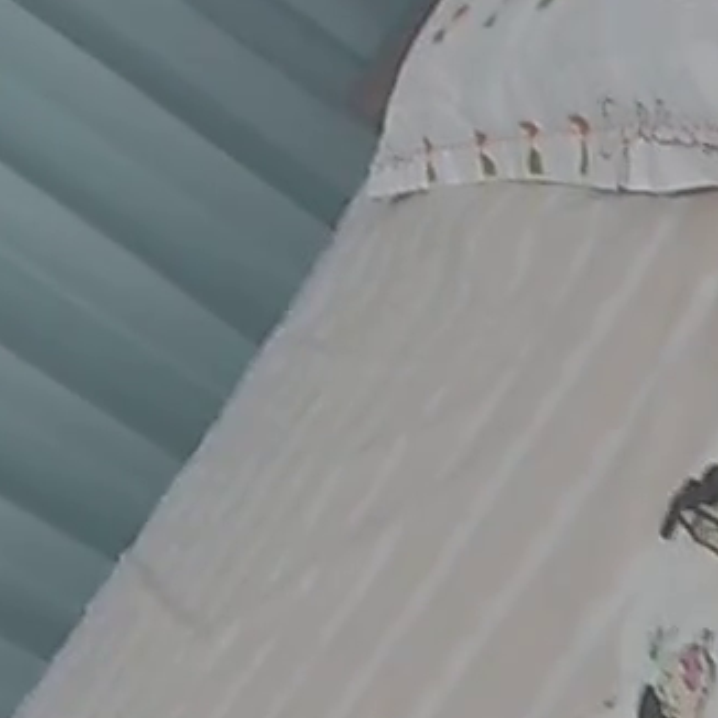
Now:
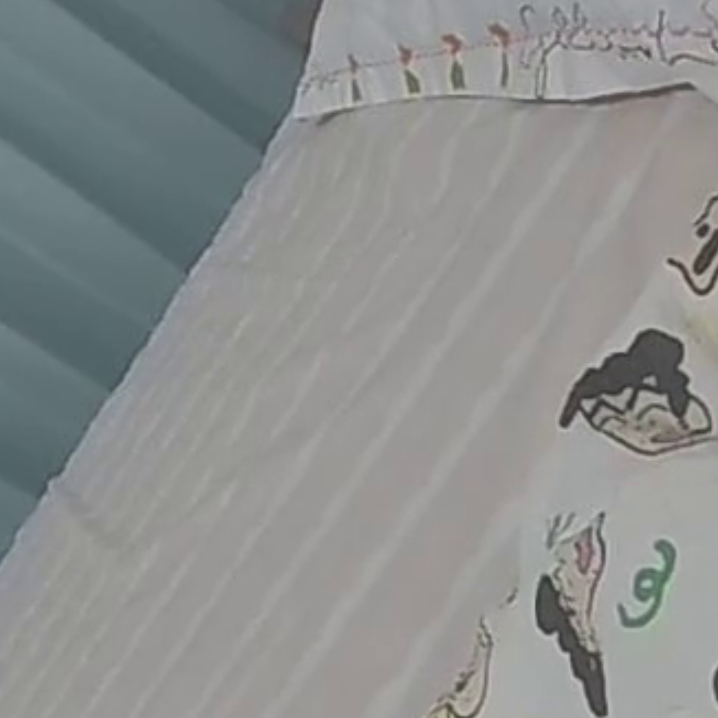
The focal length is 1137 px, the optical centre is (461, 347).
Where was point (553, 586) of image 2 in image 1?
[657, 698]
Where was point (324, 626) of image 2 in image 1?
[412, 717]
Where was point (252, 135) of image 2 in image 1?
[321, 211]
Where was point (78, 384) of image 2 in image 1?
[147, 451]
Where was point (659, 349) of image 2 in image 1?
out of view
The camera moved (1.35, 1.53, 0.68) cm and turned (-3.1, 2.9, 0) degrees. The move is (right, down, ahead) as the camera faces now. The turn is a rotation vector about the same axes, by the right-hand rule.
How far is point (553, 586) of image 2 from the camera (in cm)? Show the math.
Match in image 1: (657, 698)
Lens distortion: too large to triangulate
Depth by eye ≈ 31.4 cm
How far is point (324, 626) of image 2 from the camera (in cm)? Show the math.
Match in image 1: (412, 717)
Lens distortion: too large to triangulate
Depth by eye ≈ 51.1 cm
